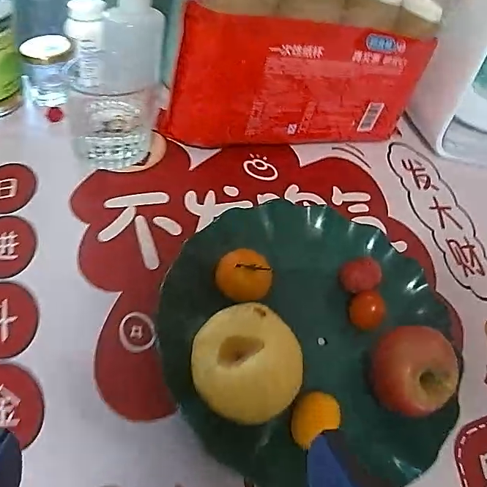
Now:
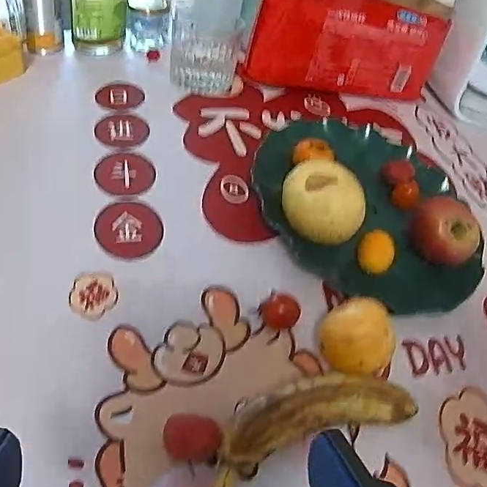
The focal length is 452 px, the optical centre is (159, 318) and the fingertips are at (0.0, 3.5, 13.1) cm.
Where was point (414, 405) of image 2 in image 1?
out of view
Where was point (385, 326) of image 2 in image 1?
out of view
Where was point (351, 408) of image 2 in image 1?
out of view
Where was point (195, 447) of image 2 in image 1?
out of view
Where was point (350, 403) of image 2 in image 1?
out of view
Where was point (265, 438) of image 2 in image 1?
out of view
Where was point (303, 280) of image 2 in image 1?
[216, 469]
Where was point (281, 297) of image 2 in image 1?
out of view
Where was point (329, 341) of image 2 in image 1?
out of view
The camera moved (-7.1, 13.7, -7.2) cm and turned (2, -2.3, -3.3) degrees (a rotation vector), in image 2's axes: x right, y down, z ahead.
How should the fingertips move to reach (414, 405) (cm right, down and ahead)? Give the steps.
Same point in image 1: out of view, so can't triangulate
Depth ~ 27.1 cm
Right of the camera ~ 17.6 cm
Down from the camera ~ 6.0 cm
From the fingertips = (right, down, depth) - fingertips = (17.6, 6.0, 27.1) - (0.0, 3.5, 13.1) = (17.6, 2.5, 14.0) cm
Would closing now pinch that exact spot? no
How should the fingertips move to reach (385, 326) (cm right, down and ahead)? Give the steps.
Same point in image 1: out of view, so can't triangulate
Depth ~ 27.0 cm
Right of the camera ~ 14.9 cm
Down from the camera ~ 0.5 cm
From the fingertips = (right, down, depth) - fingertips = (14.9, 0.5, 27.0) - (0.0, 3.5, 13.1) = (14.9, -3.0, 13.9) cm
Would closing now pinch that exact spot? no
